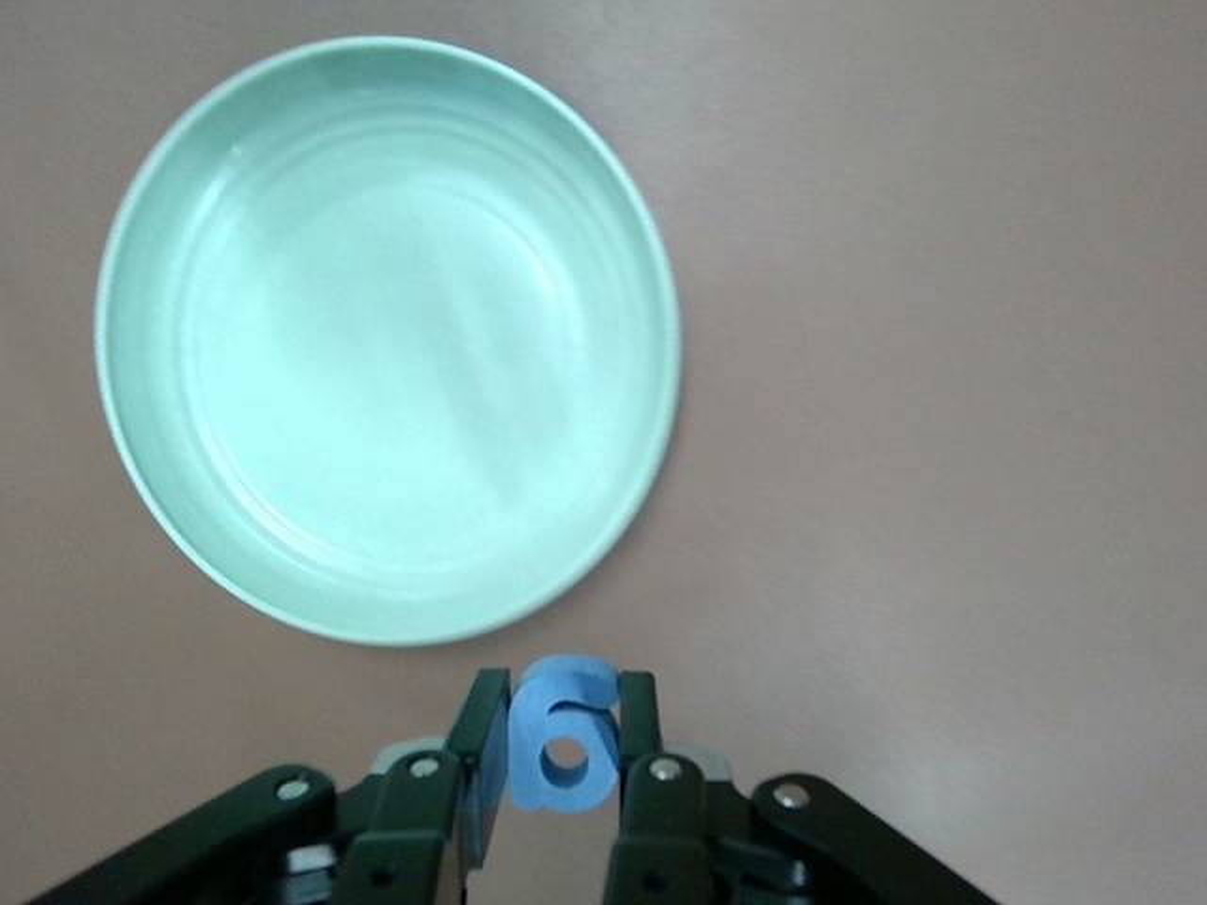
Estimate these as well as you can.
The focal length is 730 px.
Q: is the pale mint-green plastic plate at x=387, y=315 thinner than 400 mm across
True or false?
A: true
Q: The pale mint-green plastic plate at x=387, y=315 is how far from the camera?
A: ~26.3 cm
